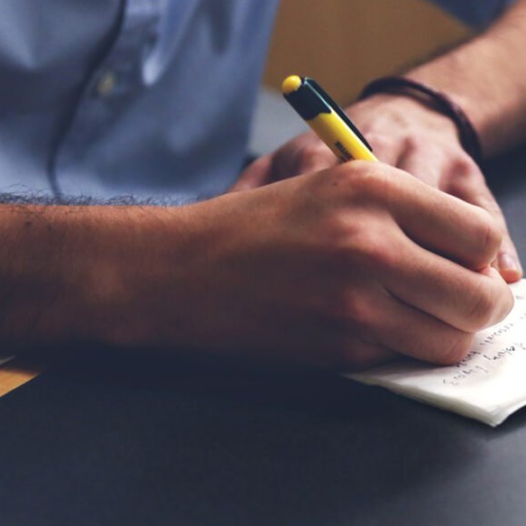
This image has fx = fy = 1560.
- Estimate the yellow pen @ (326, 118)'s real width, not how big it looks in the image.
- 0.5 in
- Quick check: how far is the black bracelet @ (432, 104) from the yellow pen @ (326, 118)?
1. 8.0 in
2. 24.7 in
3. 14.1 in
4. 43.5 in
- 1
